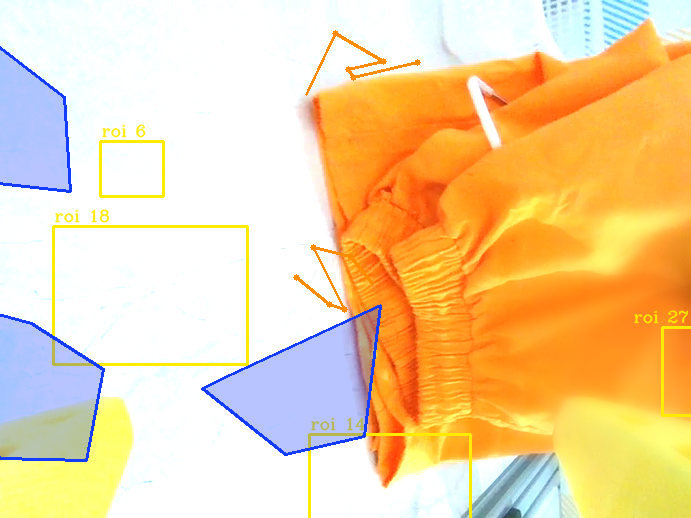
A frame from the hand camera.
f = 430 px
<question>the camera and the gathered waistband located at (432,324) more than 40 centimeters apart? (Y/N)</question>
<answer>N</answer>
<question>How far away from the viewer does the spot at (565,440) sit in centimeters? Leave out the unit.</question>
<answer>9</answer>
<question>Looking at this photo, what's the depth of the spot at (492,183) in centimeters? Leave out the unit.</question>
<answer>23</answer>
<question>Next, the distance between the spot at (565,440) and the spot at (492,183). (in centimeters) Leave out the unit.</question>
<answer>17</answer>
